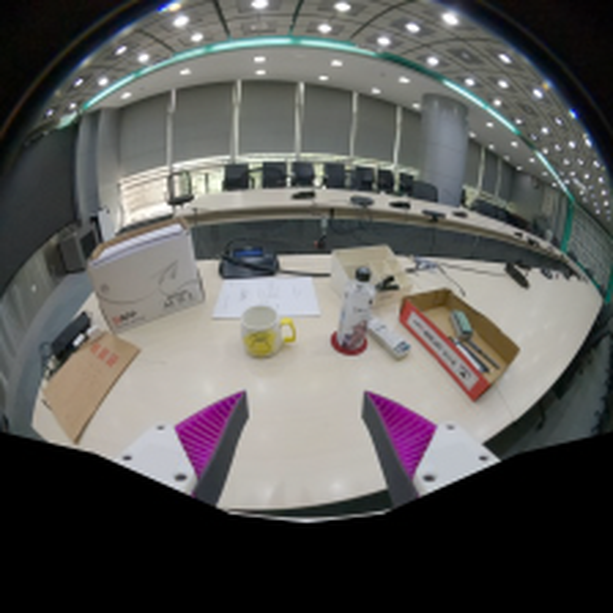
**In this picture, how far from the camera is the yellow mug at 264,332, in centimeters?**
47.6

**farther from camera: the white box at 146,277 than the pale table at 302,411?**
yes

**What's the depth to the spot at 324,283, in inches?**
31.1

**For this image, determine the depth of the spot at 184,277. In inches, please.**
23.2

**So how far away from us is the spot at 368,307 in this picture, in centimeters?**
48.5

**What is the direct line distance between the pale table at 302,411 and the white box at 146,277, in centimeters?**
50.0

